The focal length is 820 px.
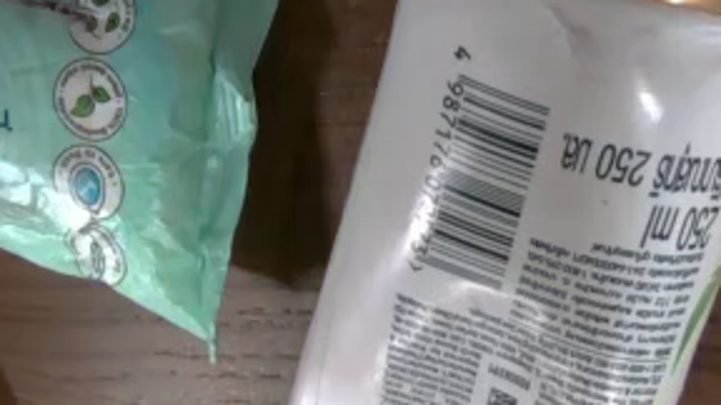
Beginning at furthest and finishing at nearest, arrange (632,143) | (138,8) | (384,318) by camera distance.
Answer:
(138,8), (384,318), (632,143)

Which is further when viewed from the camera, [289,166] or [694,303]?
[289,166]

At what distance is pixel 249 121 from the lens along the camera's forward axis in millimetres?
154

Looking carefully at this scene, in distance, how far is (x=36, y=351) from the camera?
218 mm

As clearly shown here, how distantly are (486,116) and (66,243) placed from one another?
0.330ft

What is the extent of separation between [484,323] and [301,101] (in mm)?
70

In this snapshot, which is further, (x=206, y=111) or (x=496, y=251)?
(x=206, y=111)

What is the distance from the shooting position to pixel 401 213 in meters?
0.11

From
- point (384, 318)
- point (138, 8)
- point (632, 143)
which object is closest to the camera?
point (632, 143)

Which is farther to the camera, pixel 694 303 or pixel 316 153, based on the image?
pixel 316 153

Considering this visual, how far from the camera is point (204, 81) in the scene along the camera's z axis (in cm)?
15.0

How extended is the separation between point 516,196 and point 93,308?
0.14 metres

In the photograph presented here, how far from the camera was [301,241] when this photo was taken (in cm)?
16.8

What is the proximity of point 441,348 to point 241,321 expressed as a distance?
7.9 centimetres

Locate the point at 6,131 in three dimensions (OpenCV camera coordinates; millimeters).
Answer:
(-66, -13, 158)

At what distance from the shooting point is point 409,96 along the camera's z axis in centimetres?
10.1

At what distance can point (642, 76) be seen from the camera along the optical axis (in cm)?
8.8

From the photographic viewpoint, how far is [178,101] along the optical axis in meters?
0.15

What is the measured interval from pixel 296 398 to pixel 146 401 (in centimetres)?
8.3

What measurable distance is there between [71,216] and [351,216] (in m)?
0.07

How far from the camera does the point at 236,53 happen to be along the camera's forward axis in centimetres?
15.1

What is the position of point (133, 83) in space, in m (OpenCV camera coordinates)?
(-0.040, -0.021, 0.150)

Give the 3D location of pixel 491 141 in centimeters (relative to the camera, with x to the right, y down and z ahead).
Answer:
(1.5, -0.7, 9.5)
